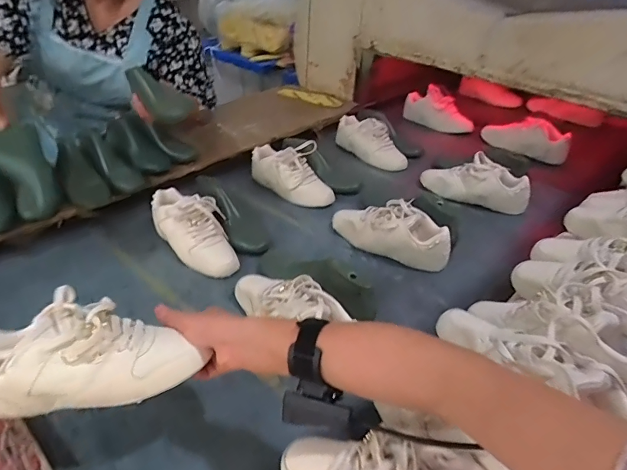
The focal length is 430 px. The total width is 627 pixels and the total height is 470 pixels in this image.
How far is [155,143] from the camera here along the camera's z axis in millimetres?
1093

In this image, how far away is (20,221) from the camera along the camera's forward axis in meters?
0.842

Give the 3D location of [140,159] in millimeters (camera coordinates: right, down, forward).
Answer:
(-432, -189, 1050)

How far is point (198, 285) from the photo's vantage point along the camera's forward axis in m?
0.799

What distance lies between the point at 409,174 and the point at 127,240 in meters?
0.782

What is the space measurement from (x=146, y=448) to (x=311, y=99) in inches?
54.43

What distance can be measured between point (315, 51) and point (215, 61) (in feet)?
2.992

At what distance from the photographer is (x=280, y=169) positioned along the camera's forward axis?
41.89 inches

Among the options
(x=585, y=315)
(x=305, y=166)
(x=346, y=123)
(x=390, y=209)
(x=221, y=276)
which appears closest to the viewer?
(x=585, y=315)

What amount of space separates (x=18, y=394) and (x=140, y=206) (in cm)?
62.2

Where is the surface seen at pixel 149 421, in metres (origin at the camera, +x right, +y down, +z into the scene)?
(-0.220, 0.249, 0.562)

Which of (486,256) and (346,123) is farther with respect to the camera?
(346,123)

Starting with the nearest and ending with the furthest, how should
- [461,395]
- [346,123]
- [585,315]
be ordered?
1. [461,395]
2. [585,315]
3. [346,123]

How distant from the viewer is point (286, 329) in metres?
0.424

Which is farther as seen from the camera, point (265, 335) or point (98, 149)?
point (98, 149)

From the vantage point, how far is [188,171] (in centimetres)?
110.4

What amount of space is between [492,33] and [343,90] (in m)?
0.640

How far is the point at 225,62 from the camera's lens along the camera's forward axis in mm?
2339

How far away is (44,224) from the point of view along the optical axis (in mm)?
867

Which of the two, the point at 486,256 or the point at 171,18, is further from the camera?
the point at 171,18

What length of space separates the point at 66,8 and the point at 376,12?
0.907 meters

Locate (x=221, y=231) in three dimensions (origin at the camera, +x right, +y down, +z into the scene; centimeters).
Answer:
(-19.0, -0.8, 87.6)

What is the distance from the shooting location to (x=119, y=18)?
3.725 feet
